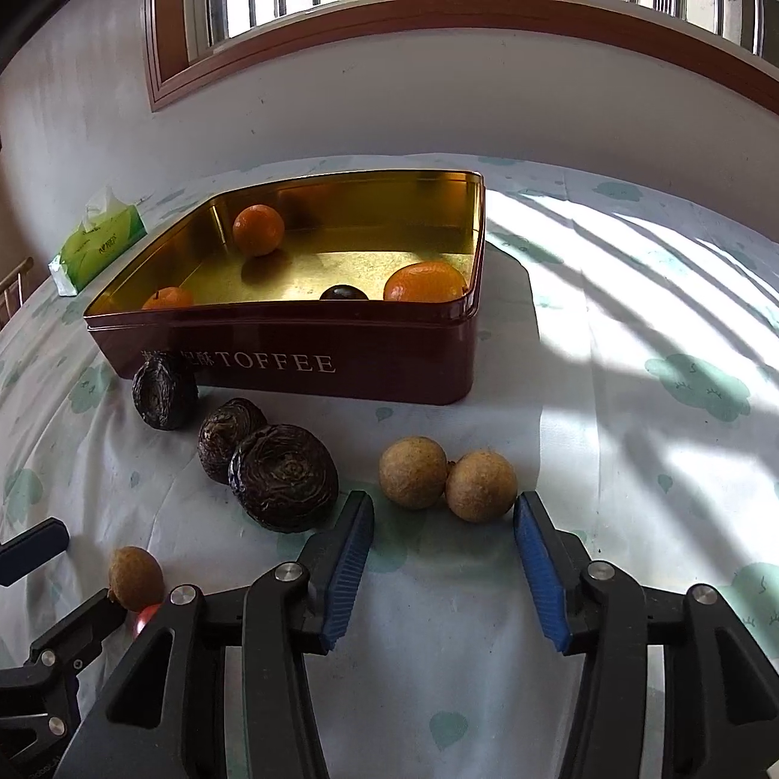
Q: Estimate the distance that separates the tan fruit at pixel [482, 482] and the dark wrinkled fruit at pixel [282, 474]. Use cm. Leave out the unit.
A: 6.5
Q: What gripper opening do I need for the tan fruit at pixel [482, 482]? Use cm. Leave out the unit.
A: 2.3
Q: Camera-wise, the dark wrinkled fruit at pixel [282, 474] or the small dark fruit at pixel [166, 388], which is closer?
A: dark wrinkled fruit
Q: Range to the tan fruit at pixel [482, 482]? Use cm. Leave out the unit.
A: 11.2
